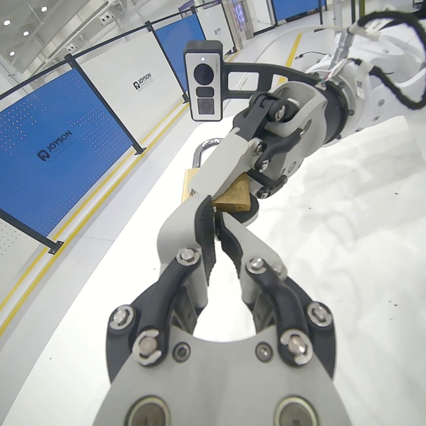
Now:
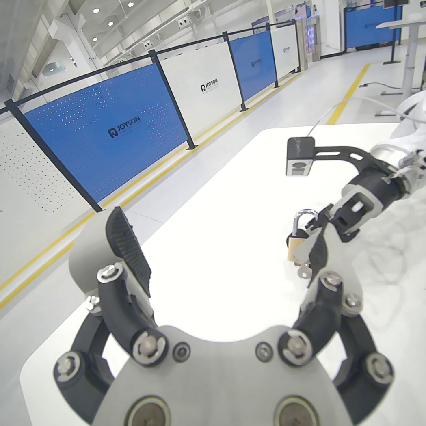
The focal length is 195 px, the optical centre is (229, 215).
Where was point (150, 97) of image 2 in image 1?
[77, 106]
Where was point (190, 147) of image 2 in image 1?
[137, 151]
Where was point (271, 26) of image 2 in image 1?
[197, 8]
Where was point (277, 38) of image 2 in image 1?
[206, 20]
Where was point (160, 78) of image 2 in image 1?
[85, 83]
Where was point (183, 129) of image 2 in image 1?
[124, 133]
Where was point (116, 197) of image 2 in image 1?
[67, 225]
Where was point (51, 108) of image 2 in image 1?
out of view
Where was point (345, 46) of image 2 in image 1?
[276, 19]
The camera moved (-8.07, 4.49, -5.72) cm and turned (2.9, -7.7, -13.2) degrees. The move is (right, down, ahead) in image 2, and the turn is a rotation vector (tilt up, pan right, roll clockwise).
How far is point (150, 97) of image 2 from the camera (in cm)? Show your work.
Match in image 1: (77, 106)
Lens distortion: too large to triangulate
Depth ≈ 210.2 cm
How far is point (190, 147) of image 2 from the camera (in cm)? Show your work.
Match in image 1: (137, 151)
Lens distortion: small
With the camera's turn undone = (137, 151) rotated by (-2.9, 7.7, 13.2) degrees = (183, 149)
Shift in x = 183 - 190 = -7 px, too small to triangulate
Depth ≈ 268.3 cm
